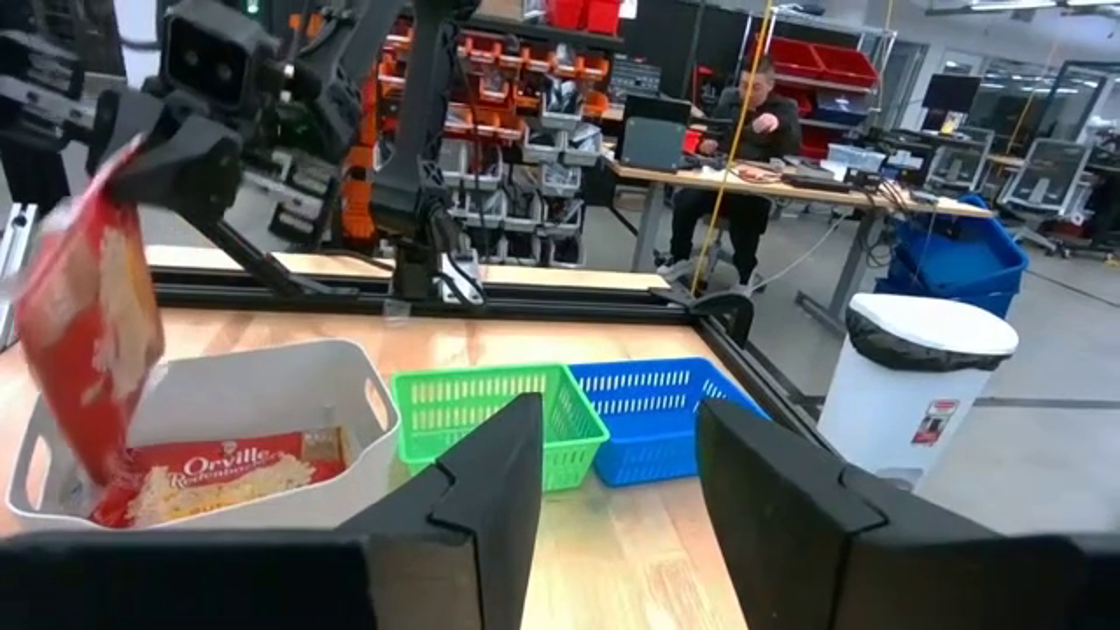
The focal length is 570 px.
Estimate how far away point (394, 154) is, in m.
0.610
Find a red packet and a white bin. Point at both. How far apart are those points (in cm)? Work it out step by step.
Red packet: at (88, 315), depth ≈ 25.7 cm
White bin: at (928, 343), depth ≈ 146.8 cm
Offset in the image plane ≈ 118.2 cm
Depth offset = 146.8 − 25.7 = 121.1 cm
Straight-line distance = √(offset in the image plane² + depth offset²) = √(118.2² + 121.1²) = 169.2 cm
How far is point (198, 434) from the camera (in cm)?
40.9
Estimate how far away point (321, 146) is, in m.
0.463
